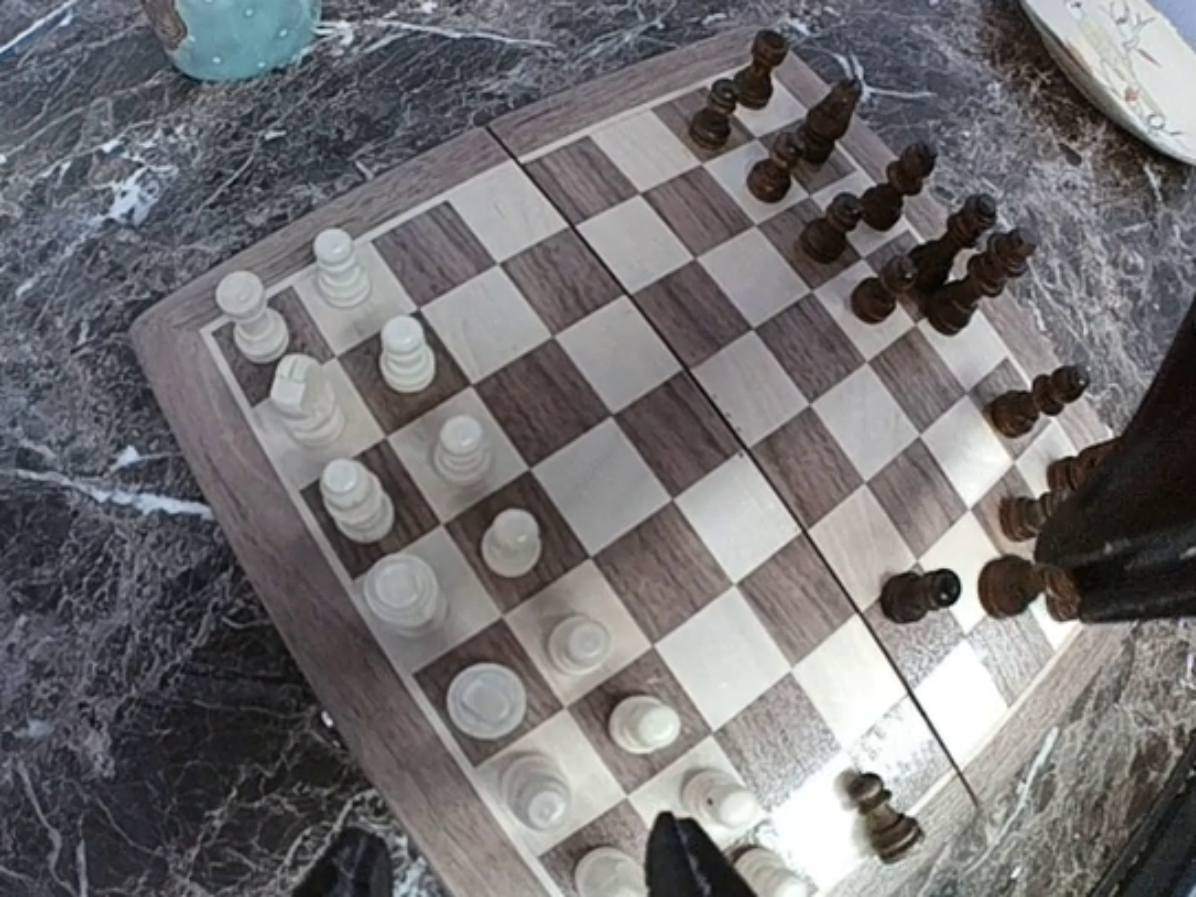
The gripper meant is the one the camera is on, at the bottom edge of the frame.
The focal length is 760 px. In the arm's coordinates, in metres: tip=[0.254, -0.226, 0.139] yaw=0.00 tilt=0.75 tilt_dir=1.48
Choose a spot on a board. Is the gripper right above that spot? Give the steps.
Board: pixel (730, 452)
Going straight down, the gripper lands at: (489, 782)
Offset right in the picture ≈ 0.073 m
Offset up in the picture ≈ 0.092 m
Picture right, in the arm's axes = (cos(yaw), sin(yaw)) = (cos(0.00), sin(0.00)) = (1.000, 0.000)
Picture up, in the arm's axes = (-sin(yaw), cos(yaw)) = (0.000, 1.000)
Move = offset right * picture right + offset up * picture up = 0.073 * (1.000, 0.000) + 0.092 * (0.000, 1.000) = (0.073, 0.092) m
Target = tip + move = (0.254, -0.226) + (0.073, 0.092) = (0.327, -0.134) m
Length of the move = sqrt(0.073^2 + 0.092^2) = 0.117 m
Lined up (within 0.02 m)? 0.117 >= 0.02, so no
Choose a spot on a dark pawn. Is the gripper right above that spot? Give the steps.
Dark pawn: pixel (906, 173)
Going straight down, the gripper lands at: (489, 782)
Offset right in the picture ≈ 0.143 m
Offset up in the picture ≈ 0.183 m
Picture right, in the arm's axes = (cos(yaw), sin(yaw)) = (cos(0.00), sin(0.00)) = (1.000, 0.000)
Picture up, in the arm's axes = (-sin(yaw), cos(yaw)) = (0.000, 1.000)
Move = offset right * picture right + offset up * picture up = 0.143 * (1.000, 0.000) + 0.183 * (0.000, 1.000) = (0.143, 0.183) m
Target = tip + move = (0.254, -0.226) + (0.143, 0.183) = (0.397, -0.043) m
Length of the move = sqrt(0.143^2 + 0.183^2) = 0.232 m
Lined up (within 0.02 m)? 0.232 >= 0.02, so no
